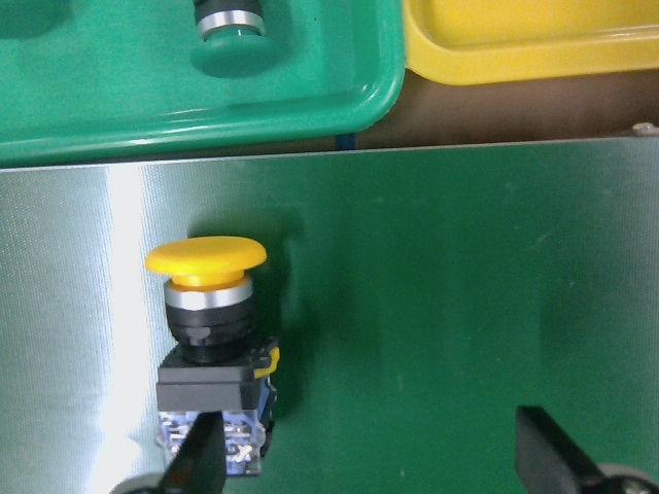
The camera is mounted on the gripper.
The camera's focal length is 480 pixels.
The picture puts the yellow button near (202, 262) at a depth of 0.154 m.
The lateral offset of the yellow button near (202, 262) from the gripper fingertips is 0.054 m left.
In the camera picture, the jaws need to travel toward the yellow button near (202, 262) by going up.
